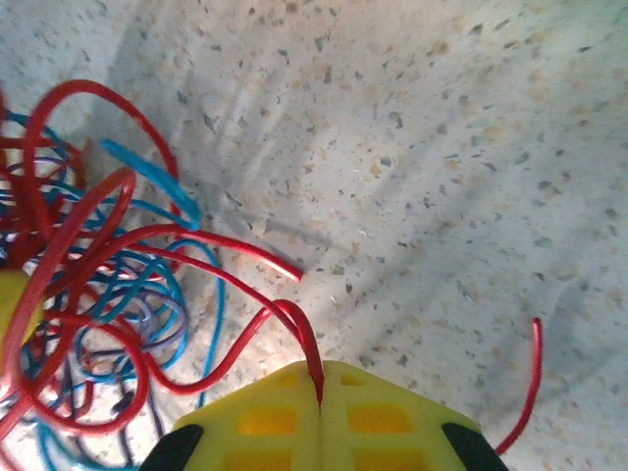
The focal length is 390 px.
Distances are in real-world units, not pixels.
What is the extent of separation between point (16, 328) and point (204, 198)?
2.22 inches

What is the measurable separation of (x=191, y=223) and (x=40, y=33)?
0.280 ft

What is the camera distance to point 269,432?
0.232 ft

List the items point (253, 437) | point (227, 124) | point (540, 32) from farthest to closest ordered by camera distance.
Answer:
point (227, 124) > point (540, 32) > point (253, 437)

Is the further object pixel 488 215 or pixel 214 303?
pixel 214 303

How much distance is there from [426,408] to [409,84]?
74 mm

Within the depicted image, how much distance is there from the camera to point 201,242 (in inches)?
4.55

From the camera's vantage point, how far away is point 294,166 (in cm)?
10.7

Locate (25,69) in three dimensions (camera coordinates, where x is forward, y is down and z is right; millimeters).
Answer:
(130, -58, -100)

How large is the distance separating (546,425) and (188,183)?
117 millimetres

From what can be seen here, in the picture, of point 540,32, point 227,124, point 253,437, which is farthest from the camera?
point 227,124

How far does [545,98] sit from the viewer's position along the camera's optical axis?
0.087 meters

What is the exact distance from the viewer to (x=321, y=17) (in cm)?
10.0

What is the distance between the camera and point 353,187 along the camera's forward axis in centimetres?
10.2

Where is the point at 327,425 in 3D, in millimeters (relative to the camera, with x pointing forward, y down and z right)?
(62, 30, 2)

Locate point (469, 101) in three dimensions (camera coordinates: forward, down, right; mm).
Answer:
(92, -33, 37)

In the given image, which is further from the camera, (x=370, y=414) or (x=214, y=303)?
(x=214, y=303)

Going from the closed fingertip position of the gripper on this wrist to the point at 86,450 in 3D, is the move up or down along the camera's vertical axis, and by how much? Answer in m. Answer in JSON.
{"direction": "down", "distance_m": 0.043}

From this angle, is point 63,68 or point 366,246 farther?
point 63,68

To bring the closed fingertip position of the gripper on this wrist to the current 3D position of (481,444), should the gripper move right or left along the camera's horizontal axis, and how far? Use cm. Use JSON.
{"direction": "right", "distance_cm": 2.4}

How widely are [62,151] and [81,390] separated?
0.083m

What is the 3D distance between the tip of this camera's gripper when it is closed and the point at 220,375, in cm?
3.5

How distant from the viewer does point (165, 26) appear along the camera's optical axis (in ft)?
0.372

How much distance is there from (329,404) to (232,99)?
0.279 feet

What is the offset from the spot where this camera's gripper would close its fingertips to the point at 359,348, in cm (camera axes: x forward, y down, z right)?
(1.4, -0.4, 1.1)

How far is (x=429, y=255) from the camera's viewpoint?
3.89 inches

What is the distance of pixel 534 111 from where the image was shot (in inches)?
3.48
